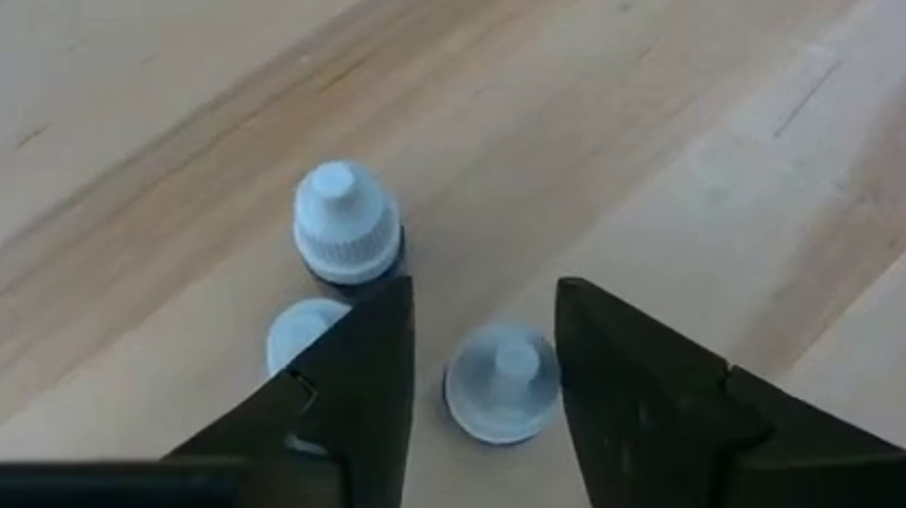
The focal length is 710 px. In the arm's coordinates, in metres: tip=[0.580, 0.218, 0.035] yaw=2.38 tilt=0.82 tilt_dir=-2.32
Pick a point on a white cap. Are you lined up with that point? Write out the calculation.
White cap: at (344, 207)
Going straight down, the gripper lands at: (492, 338)
Gap right in the picture ≈ -0.022 m
Gap up in the picture ≈ 0.013 m
Picture right, in the arm's axes = (cos(yaw), sin(yaw)) = (cos(2.38), sin(2.38)) = (-0.724, 0.690)
Picture up, in the arm's axes = (-sin(yaw), cos(yaw)) = (-0.690, -0.724)
Move = gap right × picture right + gap up × picture up = -0.022 × (-0.724, 0.690) + 0.013 × (-0.690, -0.724) = (0.007, -0.025) m
New position = tip + move = (0.580, 0.218) + (0.007, -0.025) = (0.587, 0.193) m
Distance to move = √(0.007² + (-0.025)²) = 0.026 m
Lined up (within 0.02 m)? 0.026 ≥ 0.02, so no
